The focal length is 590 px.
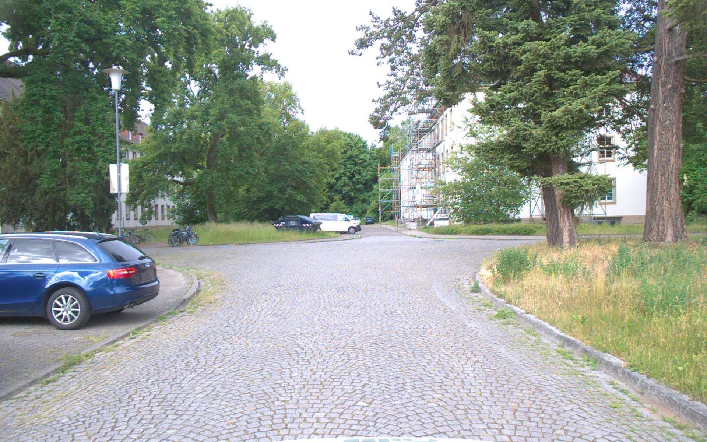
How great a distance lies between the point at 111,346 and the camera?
826 cm

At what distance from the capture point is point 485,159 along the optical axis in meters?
18.0

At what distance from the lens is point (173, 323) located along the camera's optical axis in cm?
1000

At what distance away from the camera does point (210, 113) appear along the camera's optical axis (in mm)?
55664

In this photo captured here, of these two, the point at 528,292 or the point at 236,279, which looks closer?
the point at 528,292

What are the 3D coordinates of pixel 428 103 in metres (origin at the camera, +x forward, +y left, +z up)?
(21.74, -2.54, 3.98)

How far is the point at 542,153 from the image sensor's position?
1725cm

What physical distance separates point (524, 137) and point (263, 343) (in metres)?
11.1

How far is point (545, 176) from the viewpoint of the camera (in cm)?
1932

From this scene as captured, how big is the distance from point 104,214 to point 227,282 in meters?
31.7

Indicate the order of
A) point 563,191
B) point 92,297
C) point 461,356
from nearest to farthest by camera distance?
point 461,356, point 92,297, point 563,191

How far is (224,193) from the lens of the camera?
58.6 metres

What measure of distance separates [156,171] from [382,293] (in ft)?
178

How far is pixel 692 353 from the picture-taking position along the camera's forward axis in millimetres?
5796

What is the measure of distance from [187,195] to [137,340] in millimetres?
56428

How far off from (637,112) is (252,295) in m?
15.5

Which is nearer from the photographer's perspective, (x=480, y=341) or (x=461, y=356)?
(x=461, y=356)

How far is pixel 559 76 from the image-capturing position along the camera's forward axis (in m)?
15.8

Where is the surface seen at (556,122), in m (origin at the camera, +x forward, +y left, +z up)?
(15.43, -5.12, 2.34)

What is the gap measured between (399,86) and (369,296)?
432 inches

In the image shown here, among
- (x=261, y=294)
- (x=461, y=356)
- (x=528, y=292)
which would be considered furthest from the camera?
(x=261, y=294)

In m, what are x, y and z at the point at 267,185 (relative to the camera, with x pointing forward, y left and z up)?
(73.38, 11.27, 3.80)

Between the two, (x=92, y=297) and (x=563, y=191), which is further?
(x=563, y=191)
